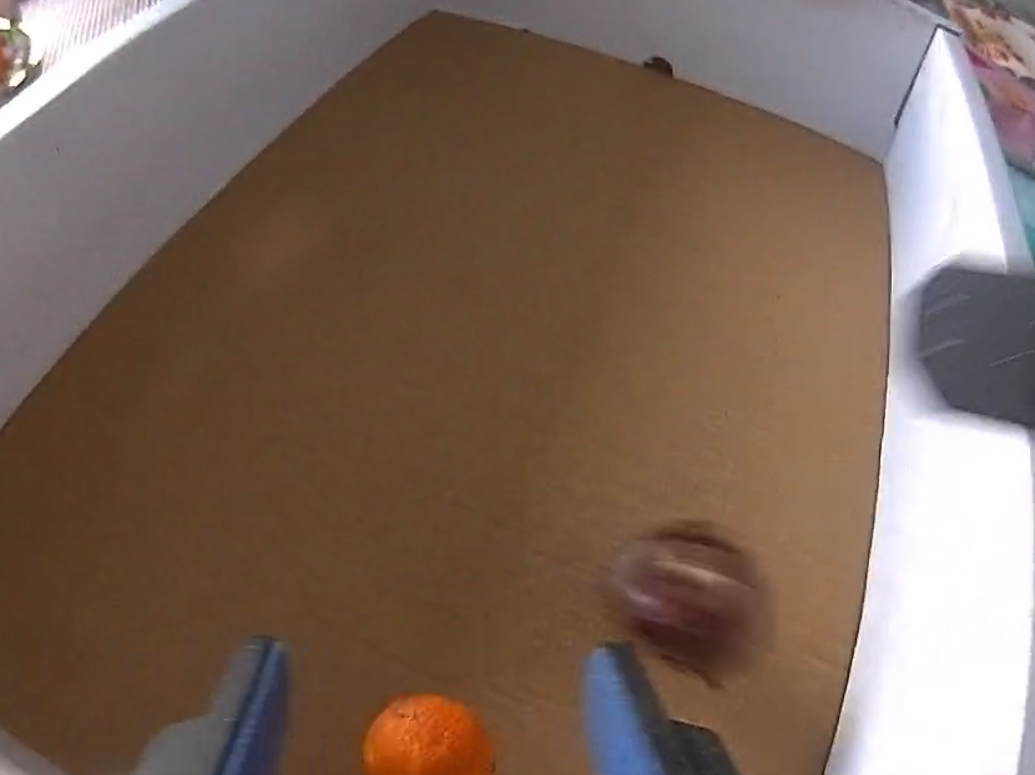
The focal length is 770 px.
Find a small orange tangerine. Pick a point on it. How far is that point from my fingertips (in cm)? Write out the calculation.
Where the fingertips would meet: at (431, 662), depth ≈ 13.1 cm
Small orange tangerine: at (430, 758), depth ≈ 16.8 cm
Ahead = object depth − fingertip depth = 16.8 − 13.1 = 3.7 cm
Right of the fingertips ≈ 0.0 cm
Down from the fingertips ≈ 3.3 cm
Straight-line distance = √(ahead² + right² + down²) = √(3.7² + 0.0² + 3.3²) = 5.0 cm
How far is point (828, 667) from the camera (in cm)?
21.3
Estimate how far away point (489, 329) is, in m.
0.278
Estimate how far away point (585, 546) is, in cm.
23.3
